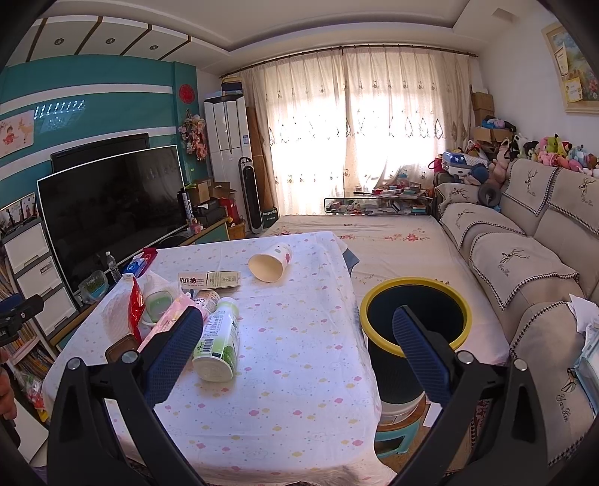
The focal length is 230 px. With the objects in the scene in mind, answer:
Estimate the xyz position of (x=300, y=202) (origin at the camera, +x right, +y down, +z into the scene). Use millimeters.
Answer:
(35, -566, 3064)

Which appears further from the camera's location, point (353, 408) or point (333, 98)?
point (333, 98)

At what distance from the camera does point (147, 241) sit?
5.643ft

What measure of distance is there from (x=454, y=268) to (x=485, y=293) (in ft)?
1.071

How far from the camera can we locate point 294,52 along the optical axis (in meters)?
2.203

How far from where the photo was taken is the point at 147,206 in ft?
5.573

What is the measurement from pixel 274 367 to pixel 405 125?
2895 millimetres

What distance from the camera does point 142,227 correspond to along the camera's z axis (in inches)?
65.38

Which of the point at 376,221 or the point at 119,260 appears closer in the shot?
the point at 119,260

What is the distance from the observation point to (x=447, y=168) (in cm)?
188.7

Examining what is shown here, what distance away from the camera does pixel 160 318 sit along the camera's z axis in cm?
26.6

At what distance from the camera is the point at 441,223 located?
180.0 cm

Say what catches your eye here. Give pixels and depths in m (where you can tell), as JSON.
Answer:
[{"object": "yellow-rimmed trash bin", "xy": [414, 288], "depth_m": 0.478}, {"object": "sofa", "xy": [524, 269]}, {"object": "paper cup", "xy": [270, 262], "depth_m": 0.462}]

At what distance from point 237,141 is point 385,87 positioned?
1935mm

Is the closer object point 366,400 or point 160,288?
point 366,400

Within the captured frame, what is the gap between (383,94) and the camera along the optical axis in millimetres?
2198

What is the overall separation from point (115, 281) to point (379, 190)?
280.1 centimetres

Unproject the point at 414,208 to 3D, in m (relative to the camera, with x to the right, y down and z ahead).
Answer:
(1.294, -0.394, 2.283)
